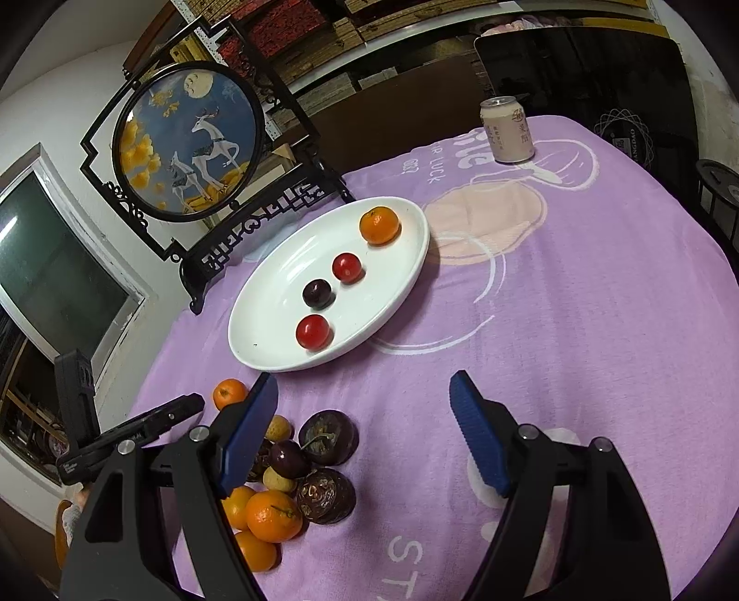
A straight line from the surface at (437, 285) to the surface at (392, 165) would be 36.0 cm long.
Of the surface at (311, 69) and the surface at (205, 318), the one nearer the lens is the surface at (205, 318).
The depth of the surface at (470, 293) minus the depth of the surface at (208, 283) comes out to -35.8 cm.
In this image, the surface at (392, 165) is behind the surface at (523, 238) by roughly 27.7 cm.
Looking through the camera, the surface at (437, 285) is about 25.1 cm away.
